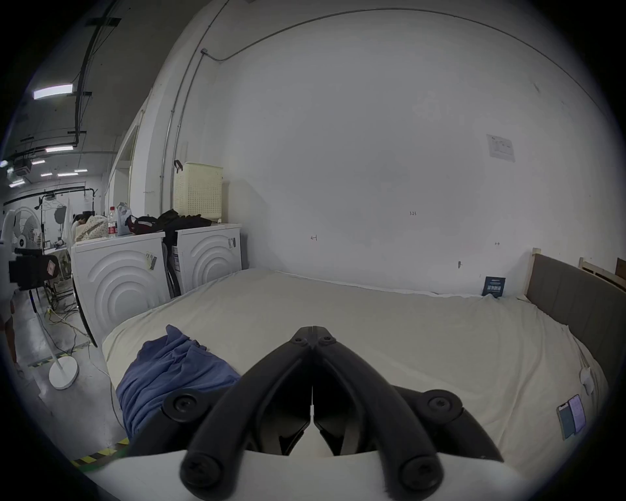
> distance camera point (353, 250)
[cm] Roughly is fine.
118
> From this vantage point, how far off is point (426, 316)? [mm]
673
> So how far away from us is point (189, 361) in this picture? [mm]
367
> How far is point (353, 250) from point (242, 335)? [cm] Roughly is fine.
84
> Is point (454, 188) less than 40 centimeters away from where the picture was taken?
no
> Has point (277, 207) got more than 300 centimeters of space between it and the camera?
no
